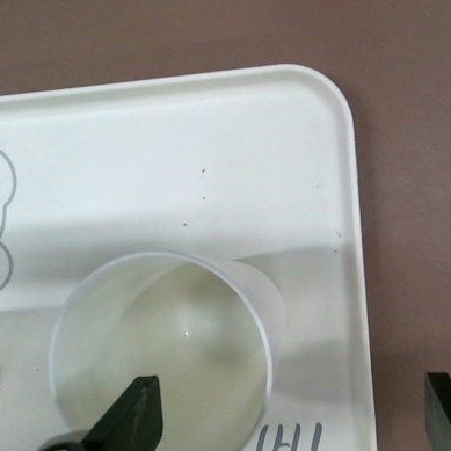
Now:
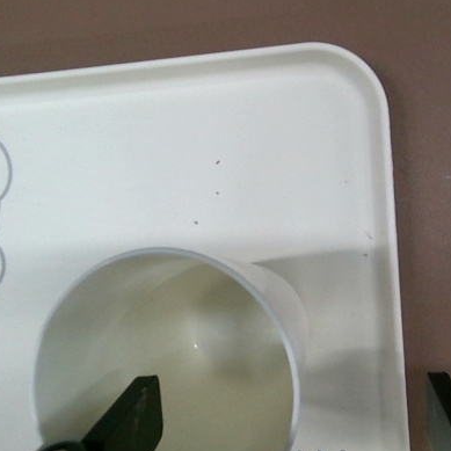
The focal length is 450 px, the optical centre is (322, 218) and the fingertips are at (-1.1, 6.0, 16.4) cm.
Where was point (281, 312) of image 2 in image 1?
[259, 305]
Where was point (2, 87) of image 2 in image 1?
[6, 104]
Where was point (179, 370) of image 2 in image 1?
[172, 357]
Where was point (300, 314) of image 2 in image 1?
[278, 305]
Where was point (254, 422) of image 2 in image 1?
[238, 398]
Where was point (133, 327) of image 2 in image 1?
[132, 320]
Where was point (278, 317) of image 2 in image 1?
[257, 310]
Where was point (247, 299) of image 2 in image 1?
[231, 292]
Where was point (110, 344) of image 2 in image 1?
[112, 338]
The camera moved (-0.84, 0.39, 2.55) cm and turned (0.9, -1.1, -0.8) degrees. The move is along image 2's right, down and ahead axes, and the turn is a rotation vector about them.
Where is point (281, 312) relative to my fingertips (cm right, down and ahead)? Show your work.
Same point in image 1: (259, 305)
Lens distortion: small
With the camera's turn undone = (259, 305) rotated by (-0.9, 1.1, 0.8) degrees = (266, 311)
Parallax in x = 266 - 281 = -15 px
Pixels from centre = 266 - 322 = -56 px
Depth = (focal length * move right - pixels from centre * move ahead) / parallax = (450 * (-0.84) - (-56) * 2.55) / (-15) = (-378 - (-142.8)) / (-15) = -235.2 / (-15) = 15.7 cm
Right of the camera = (x - centre x) * depth / focal length = (281 - 322) * 15.7 / 450 = -1.4 cm
Down from the camera = (y - centre y) * depth / focal length = (312 - 218) * 15.7 / 450 = 3.3 cm
Offset = (right, down, depth) - fingertips = (-1.4, 3.3, 15.7) - (-1.1, 6.0, 16.4) = (-0.3, -2.7, -0.7) cm
Would closing now pinch that exact spot? no
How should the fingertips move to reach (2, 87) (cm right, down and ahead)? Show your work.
Same point in image 1: (6, 104)
Lens distortion: small
With the camera's turn undone = (6, 104) rotated by (-0.9, 1.1, 0.8) degrees = (21, 109)
Parallax in y = 109 - 87 = 22 px
Pixels from centre = 109 - 218 = -109 px
Depth = (focal length * move down - pixels from centre * move ahead) / parallax = (450 * 0.39 - (-109) * 2.55) / 22 = (175.5 - (-277.95)) / 22 = 453.45 / 22 = 20.6 cm
Right of the camera: about -14.8 cm
Down from the camera: about -6.1 cm
Offset = (right, down, depth) - fingertips = (-14.8, -6.1, 20.6) - (-1.1, 6.0, 16.4) = (-13.7, -12.1, 4.2) cm
Would closing now pinch that exact spot? no
